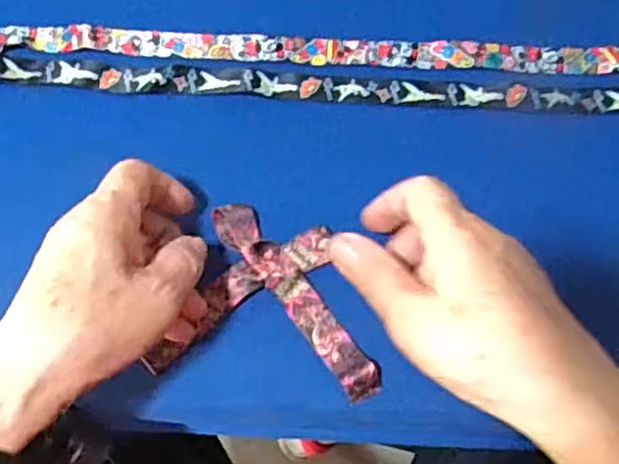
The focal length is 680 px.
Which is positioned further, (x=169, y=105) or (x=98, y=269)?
(x=169, y=105)

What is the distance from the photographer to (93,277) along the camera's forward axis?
11.62 inches

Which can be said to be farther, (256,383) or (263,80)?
(263,80)

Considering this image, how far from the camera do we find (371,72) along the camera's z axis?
17.62 inches

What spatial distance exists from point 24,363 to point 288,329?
0.502 feet

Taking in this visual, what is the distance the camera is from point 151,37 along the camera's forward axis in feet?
1.464

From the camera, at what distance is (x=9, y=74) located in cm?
42.5

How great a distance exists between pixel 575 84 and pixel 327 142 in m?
0.165

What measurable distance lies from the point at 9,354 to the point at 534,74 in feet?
1.173

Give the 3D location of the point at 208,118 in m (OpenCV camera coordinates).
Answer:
(-0.065, -0.072, 0.433)

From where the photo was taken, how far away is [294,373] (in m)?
0.380

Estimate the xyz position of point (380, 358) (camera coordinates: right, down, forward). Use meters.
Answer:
(0.039, 0.071, 0.384)

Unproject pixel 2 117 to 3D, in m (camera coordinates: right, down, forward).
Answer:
(-0.194, -0.072, 0.420)

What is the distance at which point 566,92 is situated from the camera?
452 mm

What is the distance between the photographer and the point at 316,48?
0.451 m

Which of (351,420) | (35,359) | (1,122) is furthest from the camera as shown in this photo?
(1,122)

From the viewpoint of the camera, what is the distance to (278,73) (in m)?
0.441

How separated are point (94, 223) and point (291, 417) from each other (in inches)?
6.02

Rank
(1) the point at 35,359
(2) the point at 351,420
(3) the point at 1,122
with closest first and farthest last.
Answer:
(1) the point at 35,359 < (2) the point at 351,420 < (3) the point at 1,122

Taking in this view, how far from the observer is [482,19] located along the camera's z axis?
1.764 feet

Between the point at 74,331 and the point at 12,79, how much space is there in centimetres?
22.0

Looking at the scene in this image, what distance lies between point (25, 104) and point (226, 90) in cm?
12.8

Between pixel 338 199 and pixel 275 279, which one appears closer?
pixel 275 279
